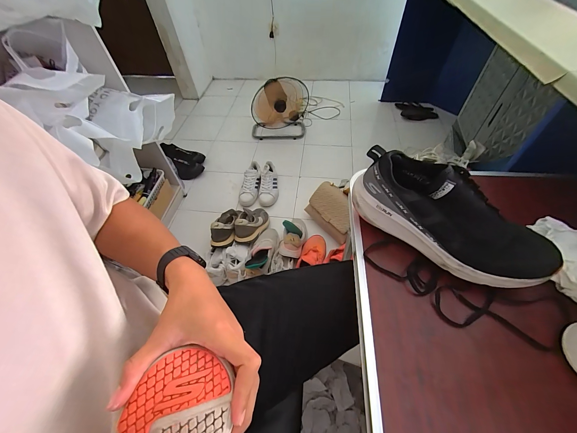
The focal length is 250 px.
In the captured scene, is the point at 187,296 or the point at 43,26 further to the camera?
the point at 43,26

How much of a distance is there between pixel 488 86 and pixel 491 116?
0.469ft

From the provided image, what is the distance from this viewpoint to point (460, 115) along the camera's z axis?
3.078ft

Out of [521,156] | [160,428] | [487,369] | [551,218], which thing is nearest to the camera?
[160,428]

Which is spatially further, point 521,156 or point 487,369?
point 521,156

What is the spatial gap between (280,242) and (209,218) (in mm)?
411

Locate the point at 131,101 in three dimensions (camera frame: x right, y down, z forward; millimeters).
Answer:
(-504, -369, 789)

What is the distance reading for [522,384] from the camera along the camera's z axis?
0.955 ft

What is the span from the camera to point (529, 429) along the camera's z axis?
0.881 ft

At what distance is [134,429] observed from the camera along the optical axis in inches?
7.84

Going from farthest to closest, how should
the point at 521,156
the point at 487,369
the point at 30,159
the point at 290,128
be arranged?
the point at 290,128
the point at 521,156
the point at 487,369
the point at 30,159

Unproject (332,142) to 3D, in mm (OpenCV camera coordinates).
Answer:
(268, -458, 1513)

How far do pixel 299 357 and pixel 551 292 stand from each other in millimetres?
382

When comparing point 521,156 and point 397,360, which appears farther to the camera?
point 521,156

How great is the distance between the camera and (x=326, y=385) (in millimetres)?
577

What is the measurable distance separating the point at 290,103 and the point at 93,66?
1098 mm

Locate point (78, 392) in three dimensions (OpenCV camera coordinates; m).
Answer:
(-0.191, 0.160, 0.224)

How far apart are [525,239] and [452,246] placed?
0.286 feet

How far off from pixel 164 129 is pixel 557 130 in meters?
1.036

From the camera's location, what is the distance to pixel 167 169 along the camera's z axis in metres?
1.127

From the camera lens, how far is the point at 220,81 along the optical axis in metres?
2.006

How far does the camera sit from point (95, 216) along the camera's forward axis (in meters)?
0.330

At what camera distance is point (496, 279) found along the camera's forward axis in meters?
0.327
